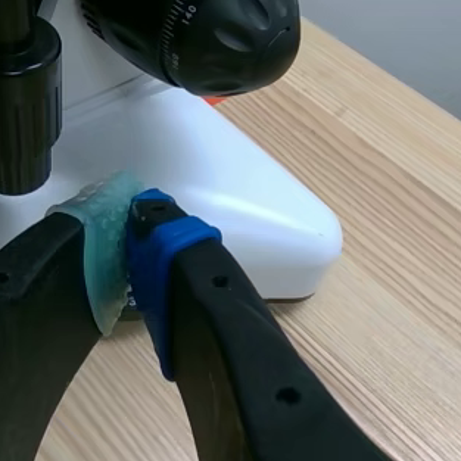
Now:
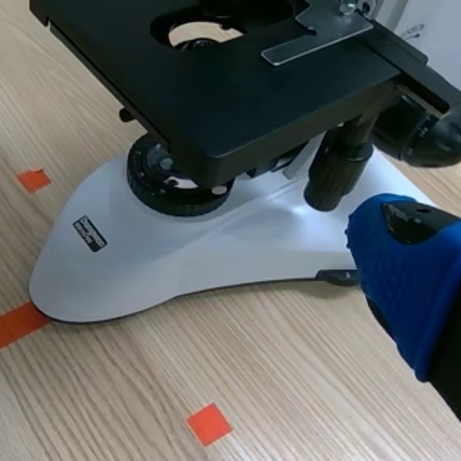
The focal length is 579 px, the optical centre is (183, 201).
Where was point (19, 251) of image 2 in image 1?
out of view
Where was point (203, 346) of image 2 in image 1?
out of view
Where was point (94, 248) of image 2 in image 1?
out of view
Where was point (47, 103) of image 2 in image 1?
out of view
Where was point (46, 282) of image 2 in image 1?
out of view
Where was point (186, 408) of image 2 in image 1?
out of view
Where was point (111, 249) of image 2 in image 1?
out of view
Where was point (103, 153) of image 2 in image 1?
out of view
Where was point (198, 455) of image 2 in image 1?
out of view
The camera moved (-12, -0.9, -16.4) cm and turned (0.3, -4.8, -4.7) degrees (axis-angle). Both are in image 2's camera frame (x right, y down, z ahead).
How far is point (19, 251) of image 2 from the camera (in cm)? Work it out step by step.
Same point in image 1: out of view, so can't triangulate
Estimated depth ~ 37.7 cm
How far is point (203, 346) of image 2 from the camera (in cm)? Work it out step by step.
Same point in image 1: out of view, so can't triangulate
Estimated depth ~ 35.3 cm
